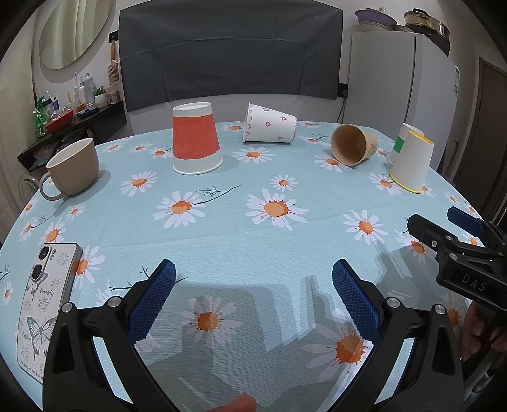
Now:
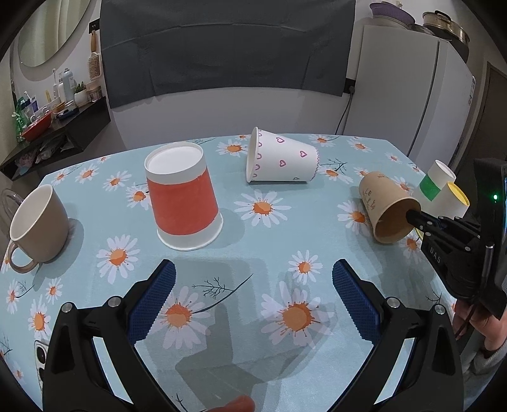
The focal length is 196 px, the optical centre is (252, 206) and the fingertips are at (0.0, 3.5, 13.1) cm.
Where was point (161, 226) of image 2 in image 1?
[177, 154]
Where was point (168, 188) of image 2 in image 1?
[185, 119]
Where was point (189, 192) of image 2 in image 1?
[199, 124]
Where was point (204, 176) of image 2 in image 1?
[211, 117]
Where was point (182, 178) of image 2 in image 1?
[196, 114]
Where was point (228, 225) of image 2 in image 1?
[226, 162]
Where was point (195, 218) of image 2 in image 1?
[202, 145]
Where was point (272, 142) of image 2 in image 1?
[260, 110]
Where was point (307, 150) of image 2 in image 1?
[287, 116]
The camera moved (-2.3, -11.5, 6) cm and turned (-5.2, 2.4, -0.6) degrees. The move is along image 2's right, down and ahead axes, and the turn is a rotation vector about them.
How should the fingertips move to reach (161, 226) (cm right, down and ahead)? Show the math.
Match in image 1: (177, 154)
Lens distortion: too large to triangulate
Depth by eye ≈ 17.8 cm
Right of the camera ≈ -9.0 cm
Down from the camera ≈ 2.0 cm
Offset = (right, down, depth) − fingertips = (-9.0, 2.0, 17.8) − (0.0, 3.5, 13.1) = (-9.0, -1.5, 4.7) cm
Is that point where the fingertips would close? no
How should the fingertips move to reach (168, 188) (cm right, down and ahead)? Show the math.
Match in image 1: (185, 119)
Lens distortion: too large to triangulate
Depth by eye ≈ 14.5 cm
Right of the camera ≈ -6.7 cm
Down from the camera ≈ -1.5 cm
Offset = (right, down, depth) − fingertips = (-6.7, -1.5, 14.5) − (0.0, 3.5, 13.1) = (-6.7, -5.0, 1.4) cm
Is that point where the fingertips would close? no
